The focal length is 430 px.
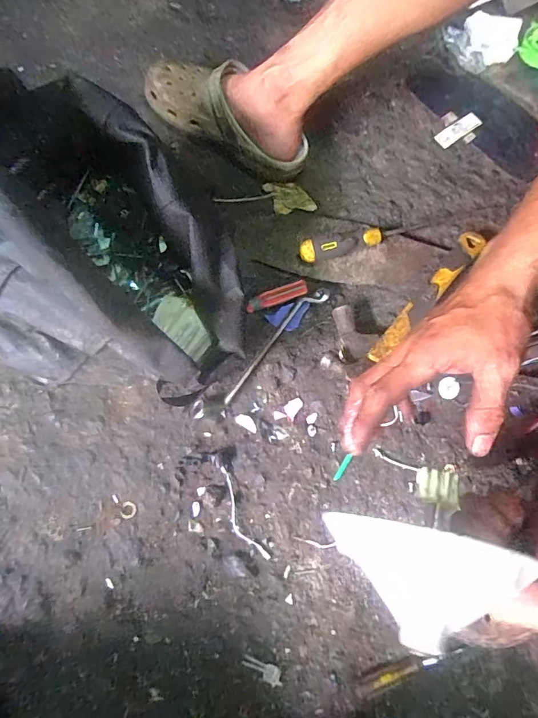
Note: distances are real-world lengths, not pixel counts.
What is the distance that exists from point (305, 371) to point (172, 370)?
189 millimetres

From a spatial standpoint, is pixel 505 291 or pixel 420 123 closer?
pixel 505 291

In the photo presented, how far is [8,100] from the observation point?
1.293 feet

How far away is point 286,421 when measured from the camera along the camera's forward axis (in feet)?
1.766

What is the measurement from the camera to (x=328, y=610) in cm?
47.2

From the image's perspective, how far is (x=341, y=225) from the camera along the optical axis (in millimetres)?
598

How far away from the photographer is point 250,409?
548 millimetres

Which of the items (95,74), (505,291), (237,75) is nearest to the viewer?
(505,291)

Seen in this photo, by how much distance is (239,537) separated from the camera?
0.499 meters

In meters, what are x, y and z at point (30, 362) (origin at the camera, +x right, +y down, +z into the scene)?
(-0.275, 0.004, 0.491)

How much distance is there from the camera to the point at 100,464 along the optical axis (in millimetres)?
519

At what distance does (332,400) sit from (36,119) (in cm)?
43.8

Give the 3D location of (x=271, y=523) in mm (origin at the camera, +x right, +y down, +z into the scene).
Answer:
(3, 194, 502)

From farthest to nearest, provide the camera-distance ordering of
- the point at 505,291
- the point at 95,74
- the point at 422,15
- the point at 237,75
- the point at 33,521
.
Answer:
1. the point at 95,74
2. the point at 237,75
3. the point at 33,521
4. the point at 422,15
5. the point at 505,291

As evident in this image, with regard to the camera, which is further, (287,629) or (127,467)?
(127,467)

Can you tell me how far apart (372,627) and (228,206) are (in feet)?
1.835

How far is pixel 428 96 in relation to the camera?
666mm

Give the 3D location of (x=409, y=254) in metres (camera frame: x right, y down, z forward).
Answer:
(0.192, -0.143, 0.579)

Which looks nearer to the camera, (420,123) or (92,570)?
(92,570)

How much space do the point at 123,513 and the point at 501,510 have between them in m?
0.399

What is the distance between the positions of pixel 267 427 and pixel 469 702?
354mm

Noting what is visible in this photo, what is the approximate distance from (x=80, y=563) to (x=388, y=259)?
1.764ft

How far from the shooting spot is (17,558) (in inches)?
19.13
